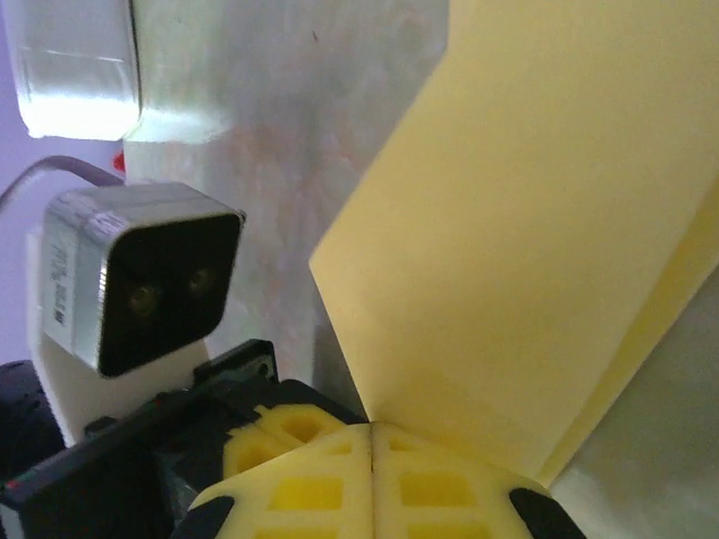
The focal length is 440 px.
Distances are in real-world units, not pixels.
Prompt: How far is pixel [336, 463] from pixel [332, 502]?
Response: 0.006 m

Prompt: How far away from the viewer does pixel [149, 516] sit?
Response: 0.120 m

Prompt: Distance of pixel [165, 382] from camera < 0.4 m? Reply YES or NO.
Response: YES

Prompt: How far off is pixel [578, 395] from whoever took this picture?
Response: 0.085 m

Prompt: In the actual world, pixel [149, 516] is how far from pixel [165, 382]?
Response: 0.043 m

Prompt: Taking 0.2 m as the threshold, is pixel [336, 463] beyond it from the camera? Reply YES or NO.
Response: NO

